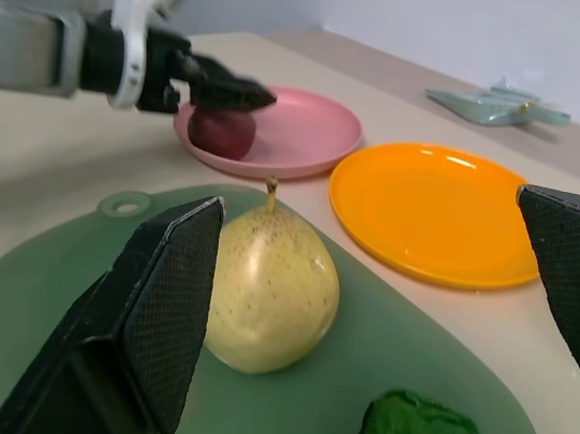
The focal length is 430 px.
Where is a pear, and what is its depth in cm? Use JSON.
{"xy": [276, 282], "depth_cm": 18.8}
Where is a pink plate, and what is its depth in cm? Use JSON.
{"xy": [307, 132], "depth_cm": 47.1}
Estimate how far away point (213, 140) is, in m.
0.378
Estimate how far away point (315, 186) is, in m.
0.389
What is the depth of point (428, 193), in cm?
39.5
